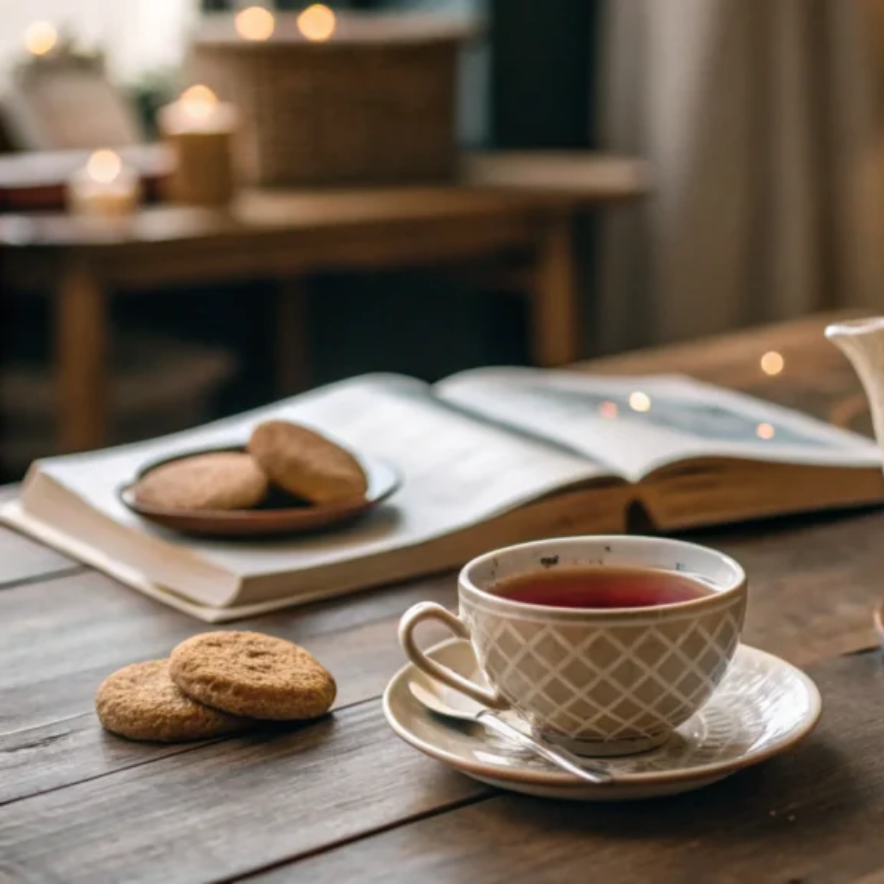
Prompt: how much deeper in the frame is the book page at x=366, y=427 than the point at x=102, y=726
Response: 30.5 centimetres

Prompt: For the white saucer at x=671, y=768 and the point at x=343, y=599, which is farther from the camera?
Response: The point at x=343, y=599

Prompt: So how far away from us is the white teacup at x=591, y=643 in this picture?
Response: 82.9 centimetres

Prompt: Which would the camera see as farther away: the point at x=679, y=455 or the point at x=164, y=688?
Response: The point at x=679, y=455

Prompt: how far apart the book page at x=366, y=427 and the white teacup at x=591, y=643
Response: 40.9 centimetres

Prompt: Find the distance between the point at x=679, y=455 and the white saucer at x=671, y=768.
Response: 29.3 centimetres

